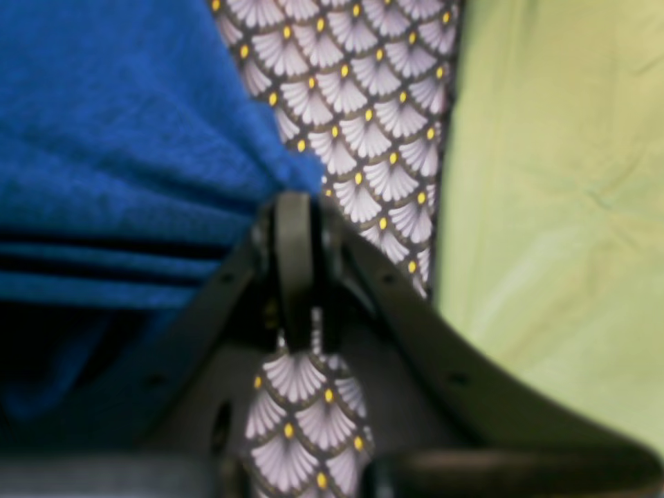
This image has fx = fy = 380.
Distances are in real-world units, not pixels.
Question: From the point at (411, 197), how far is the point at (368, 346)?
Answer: 0.153 m

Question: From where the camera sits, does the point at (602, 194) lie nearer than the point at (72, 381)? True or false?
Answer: False

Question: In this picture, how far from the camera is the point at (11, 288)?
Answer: 0.130 m

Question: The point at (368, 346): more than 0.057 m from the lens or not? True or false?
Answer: True

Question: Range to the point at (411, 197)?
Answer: 0.223 m

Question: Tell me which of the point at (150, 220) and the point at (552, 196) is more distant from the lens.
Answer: The point at (552, 196)

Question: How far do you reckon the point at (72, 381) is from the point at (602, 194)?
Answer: 0.336 m

